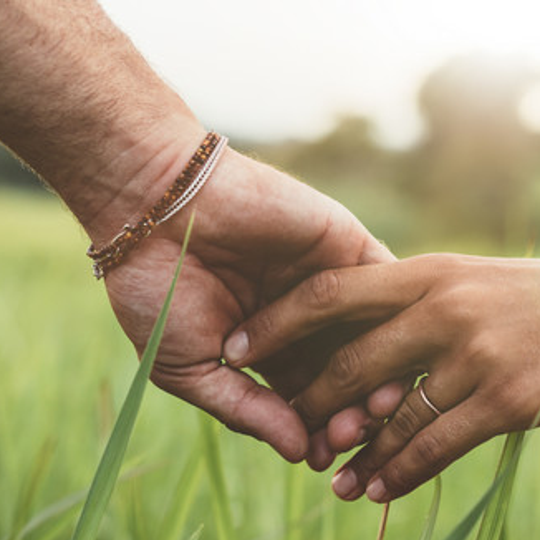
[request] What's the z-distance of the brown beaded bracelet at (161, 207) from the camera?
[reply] about 16.1 inches
